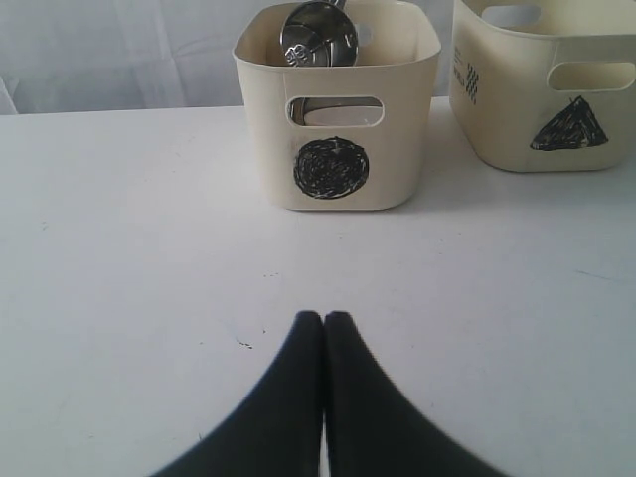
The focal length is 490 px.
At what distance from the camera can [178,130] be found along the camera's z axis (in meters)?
0.641

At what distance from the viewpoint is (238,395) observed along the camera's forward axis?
30.6cm

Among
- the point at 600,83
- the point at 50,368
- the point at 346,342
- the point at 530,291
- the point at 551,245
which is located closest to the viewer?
the point at 346,342

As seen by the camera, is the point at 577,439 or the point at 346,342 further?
the point at 577,439

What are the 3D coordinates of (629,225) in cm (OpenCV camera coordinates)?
(27.6, 0.8, 43.6)

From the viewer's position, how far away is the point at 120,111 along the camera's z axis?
0.707m

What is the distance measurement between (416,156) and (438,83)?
1.183 ft

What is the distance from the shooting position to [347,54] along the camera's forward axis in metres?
0.490

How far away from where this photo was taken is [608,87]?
468 millimetres

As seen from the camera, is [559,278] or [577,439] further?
[559,278]

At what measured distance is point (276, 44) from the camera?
540 millimetres

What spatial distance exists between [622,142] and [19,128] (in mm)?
732

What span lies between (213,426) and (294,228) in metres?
0.202

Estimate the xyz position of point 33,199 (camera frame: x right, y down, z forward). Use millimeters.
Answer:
(-297, -18, 518)

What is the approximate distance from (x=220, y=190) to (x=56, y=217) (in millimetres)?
160

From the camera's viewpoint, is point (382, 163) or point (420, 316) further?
point (382, 163)

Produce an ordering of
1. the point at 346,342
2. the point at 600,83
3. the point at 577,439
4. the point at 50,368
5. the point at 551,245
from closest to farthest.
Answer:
the point at 346,342
the point at 577,439
the point at 50,368
the point at 551,245
the point at 600,83

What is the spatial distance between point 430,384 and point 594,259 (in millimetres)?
192

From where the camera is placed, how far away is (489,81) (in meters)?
0.487

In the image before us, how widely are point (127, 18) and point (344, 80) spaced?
1.562ft

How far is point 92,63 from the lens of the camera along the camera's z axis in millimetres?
744

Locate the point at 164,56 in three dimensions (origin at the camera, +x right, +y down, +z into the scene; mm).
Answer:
(-228, -240, 736)

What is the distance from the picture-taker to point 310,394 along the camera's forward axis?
8.1 centimetres
